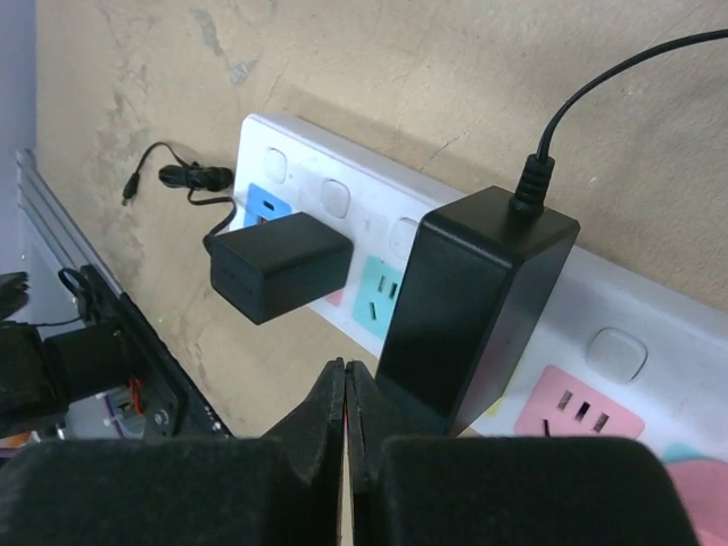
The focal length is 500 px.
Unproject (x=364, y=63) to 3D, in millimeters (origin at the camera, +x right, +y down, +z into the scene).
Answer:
(0, -98, 231)

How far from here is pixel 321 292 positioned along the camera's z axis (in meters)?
0.211

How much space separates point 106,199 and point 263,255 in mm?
338

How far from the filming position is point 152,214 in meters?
0.395

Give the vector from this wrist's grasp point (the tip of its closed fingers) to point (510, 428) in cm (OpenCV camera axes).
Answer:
(6.0, 2.9, 3.5)

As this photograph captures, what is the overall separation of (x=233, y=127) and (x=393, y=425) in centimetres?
26.2

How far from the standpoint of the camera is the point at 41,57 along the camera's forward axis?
1.596ft

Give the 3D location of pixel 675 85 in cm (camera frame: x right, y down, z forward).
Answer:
(9.7, -5.8, 15.6)

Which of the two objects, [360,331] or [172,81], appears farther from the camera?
[172,81]

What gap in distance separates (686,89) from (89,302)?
50.7cm

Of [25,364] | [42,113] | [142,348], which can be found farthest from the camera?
[42,113]

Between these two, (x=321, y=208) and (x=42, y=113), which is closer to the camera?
(x=321, y=208)

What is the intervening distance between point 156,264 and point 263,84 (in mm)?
201

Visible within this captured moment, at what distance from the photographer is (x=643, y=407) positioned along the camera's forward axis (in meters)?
0.151

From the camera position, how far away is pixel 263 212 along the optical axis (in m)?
0.252

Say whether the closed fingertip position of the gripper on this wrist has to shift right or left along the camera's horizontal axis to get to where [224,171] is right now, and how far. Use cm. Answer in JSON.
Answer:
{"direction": "left", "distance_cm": 8.0}

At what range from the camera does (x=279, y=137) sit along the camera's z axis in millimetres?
232

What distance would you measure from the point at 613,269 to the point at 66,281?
51.1 cm

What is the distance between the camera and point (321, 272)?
0.659ft

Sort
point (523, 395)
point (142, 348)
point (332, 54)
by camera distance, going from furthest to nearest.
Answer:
point (142, 348) → point (332, 54) → point (523, 395)

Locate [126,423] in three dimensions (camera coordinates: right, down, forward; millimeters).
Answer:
(-243, 154, 494)

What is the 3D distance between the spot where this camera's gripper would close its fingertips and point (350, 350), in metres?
0.128

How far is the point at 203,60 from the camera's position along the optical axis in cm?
31.1

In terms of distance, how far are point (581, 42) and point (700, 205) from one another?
67mm

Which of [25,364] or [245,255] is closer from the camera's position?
[245,255]

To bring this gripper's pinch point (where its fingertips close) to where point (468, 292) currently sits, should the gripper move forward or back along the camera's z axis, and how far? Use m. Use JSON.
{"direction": "back", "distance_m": 0.018}

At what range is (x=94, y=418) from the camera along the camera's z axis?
1.856 ft
